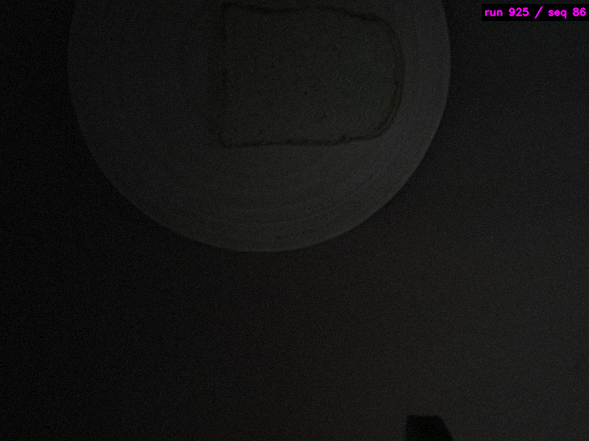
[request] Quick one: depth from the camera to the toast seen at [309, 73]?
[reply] 57.1 centimeters
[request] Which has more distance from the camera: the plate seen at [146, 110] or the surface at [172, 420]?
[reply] the surface at [172, 420]
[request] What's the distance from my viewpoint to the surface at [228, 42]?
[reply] 56.2 centimeters
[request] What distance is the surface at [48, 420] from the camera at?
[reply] 66.2 centimeters
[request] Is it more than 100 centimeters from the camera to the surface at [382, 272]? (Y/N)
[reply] N
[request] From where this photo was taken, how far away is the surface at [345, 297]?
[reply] 66.0 centimeters
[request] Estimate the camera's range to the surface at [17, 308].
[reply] 63.0 centimeters
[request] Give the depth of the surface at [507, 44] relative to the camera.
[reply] 61.2 centimeters
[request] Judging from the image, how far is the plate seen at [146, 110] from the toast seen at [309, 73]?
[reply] 13.8 centimeters
